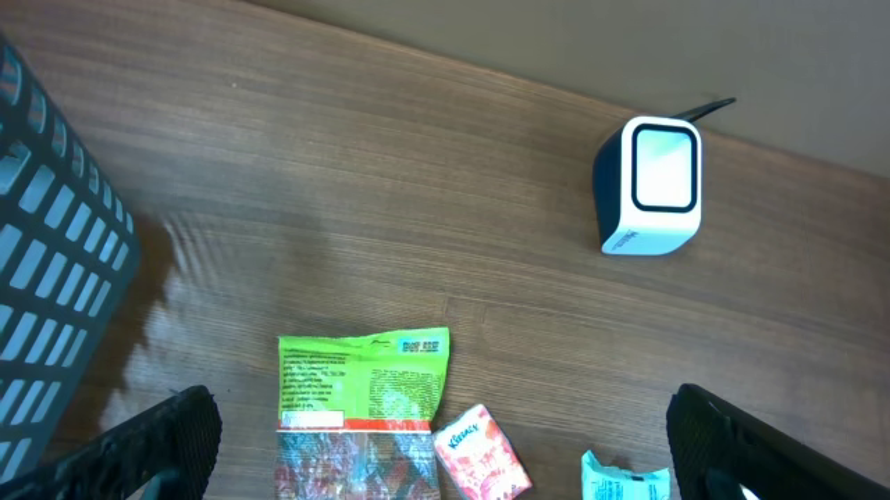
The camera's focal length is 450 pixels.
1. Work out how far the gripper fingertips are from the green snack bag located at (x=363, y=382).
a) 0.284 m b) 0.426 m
a) 0.284 m
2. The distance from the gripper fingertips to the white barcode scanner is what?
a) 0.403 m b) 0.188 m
a) 0.403 m
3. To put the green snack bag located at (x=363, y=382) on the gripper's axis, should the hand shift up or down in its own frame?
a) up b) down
b) down
